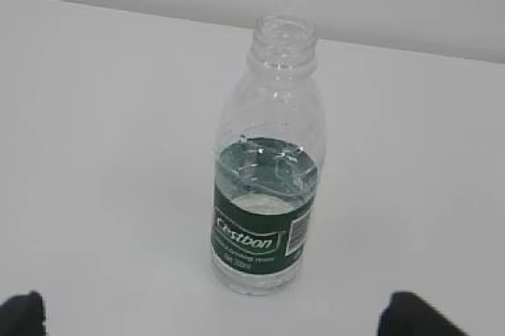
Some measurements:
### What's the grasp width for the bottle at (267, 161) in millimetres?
56 mm

